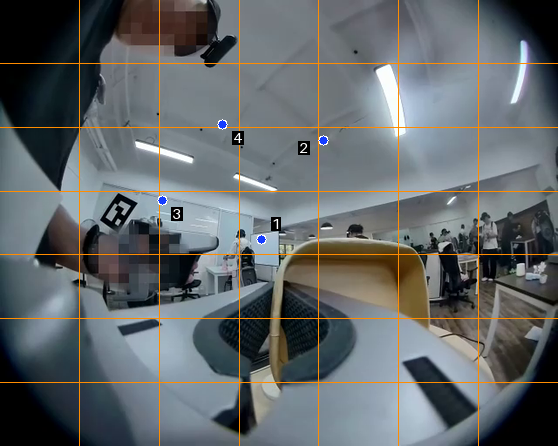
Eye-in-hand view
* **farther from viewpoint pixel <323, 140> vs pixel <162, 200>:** Pixel <162, 200>.
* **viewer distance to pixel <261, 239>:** 3.71 m.
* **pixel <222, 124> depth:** 2.47 m.
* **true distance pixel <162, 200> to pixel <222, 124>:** 2.50 m.
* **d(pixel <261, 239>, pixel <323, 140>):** 2.86 m.
